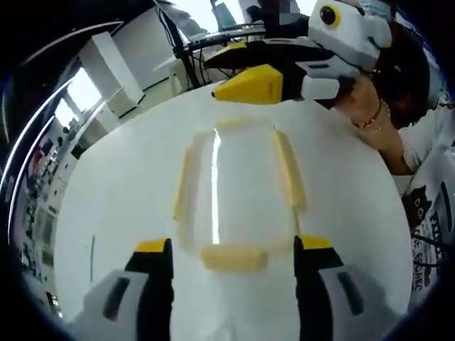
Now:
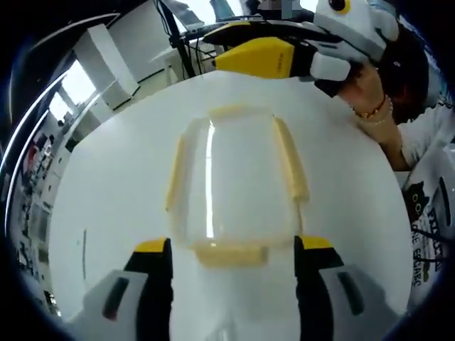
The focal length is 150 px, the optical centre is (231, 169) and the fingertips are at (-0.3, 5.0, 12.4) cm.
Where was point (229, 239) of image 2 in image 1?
[232, 245]
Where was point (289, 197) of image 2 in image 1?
[288, 206]
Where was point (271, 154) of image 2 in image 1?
[272, 166]
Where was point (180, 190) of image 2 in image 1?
[187, 200]
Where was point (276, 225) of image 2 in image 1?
[275, 232]
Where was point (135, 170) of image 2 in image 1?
[142, 180]
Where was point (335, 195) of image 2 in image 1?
[332, 203]
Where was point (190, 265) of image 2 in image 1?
[194, 269]
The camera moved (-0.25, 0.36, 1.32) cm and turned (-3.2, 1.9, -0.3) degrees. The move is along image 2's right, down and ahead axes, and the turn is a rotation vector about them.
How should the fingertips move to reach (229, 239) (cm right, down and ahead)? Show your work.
Same point in image 1: (232, 245)
Lens distortion: small
Without the rotation = (232, 245) rotated by (3.2, -1.9, 0.3) degrees = (227, 235)
Disparity in y = 235 - 239 = -4 px, too small to triangulate
Estimated depth ≈ 13.7 cm
Right of the camera ≈ -0.2 cm
Down from the camera ≈ 6.9 cm
Offset = (right, down, depth) - fingertips = (-0.2, 6.9, 13.7) - (-0.3, 5.0, 12.4) = (0.1, 1.9, 1.3) cm
Between the fingers? no
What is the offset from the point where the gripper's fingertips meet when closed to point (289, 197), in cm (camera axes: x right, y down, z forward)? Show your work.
Same point in image 1: (288, 206)
Lens distortion: small
Without the rotation = (288, 206) rotated by (3.2, -1.9, 0.3) degrees = (282, 197)
Disparity in x = 282 - 289 = -7 px, too small to triangulate
Estimated depth ≈ 14.5 cm
Right of the camera ≈ 6.0 cm
Down from the camera ≈ 2.9 cm
Offset = (right, down, depth) - fingertips = (6.0, 2.9, 14.5) - (-0.3, 5.0, 12.4) = (6.3, -2.1, 2.1) cm
Between the fingers? no
